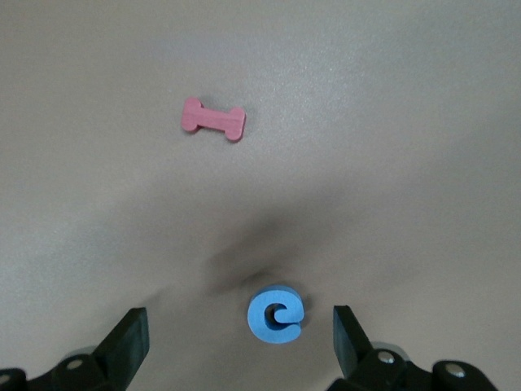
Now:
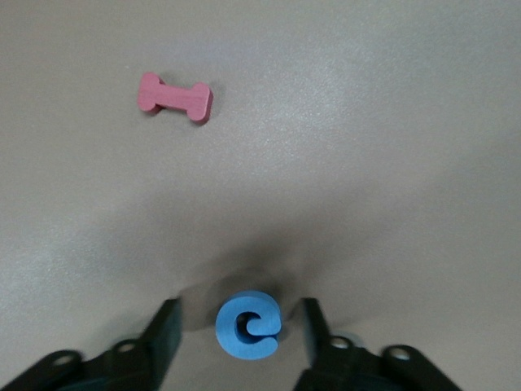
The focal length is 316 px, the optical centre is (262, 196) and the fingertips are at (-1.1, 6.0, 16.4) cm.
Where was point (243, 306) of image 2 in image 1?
[272, 298]
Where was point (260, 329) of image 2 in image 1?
[286, 317]
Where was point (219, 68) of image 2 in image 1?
[250, 92]
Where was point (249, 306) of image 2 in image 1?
[277, 299]
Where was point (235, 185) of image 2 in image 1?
[260, 190]
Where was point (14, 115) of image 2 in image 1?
[69, 132]
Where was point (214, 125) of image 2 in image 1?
[247, 142]
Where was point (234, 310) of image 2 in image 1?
[264, 302]
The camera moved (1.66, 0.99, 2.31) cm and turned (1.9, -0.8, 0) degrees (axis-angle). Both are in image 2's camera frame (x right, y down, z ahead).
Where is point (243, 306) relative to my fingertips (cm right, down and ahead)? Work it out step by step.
Same point in image 1: (272, 298)
Lens distortion: small
Without the rotation = (272, 298) rotated by (-1.9, 0.8, 0) degrees = (277, 310)
Shift in x = 277 - 243 = 34 px
Pixels from centre = 277 - 262 = 15 px
Depth = (focal length * move right - pixels from centre * move ahead) / shift = (316 * 1.66 - 15 * 2.31) / 34 = (524.56 - 34.65) / 34 = 489.91 / 34 = 14.4 cm
Right of the camera = (x - centre x) * depth / focal length = (243 - 262) * 14.4 / 316 = -0.9 cm
Down from the camera = (y - centre y) * depth / focal length = (306 - 196) * 14.4 / 316 = 5.0 cm
From the fingertips = (right, down, depth) - fingertips = (-0.9, 5.0, 14.4) - (-1.1, 6.0, 16.4) = (0.2, -1.0, -2.0) cm
Between the fingers? maybe
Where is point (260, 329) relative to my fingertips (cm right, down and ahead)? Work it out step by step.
Same point in image 1: (286, 317)
Lens distortion: small
Without the rotation = (286, 317) rotated by (-1.9, 0.8, 0) degrees = (291, 329)
Shift in x = 291 - 260 = 31 px
Pixels from centre = 291 - 262 = 29 px
Depth = (focal length * move right - pixels from centre * move ahead) / shift = (316 * 1.66 - 29 * 2.31) / 31 = (524.56 - 66.99) / 31 = 457.57 / 31 = 14.8 cm
Right of the camera = (x - centre x) * depth / focal length = (260 - 262) * 14.8 / 316 = -0.1 cm
Down from the camera = (y - centre y) * depth / focal length = (329 - 196) * 14.8 / 316 = 6.2 cm
From the fingertips = (right, down, depth) - fingertips = (-0.1, 6.2, 14.8) - (-1.1, 6.0, 16.4) = (1.0, 0.2, -1.6) cm
Between the fingers? yes
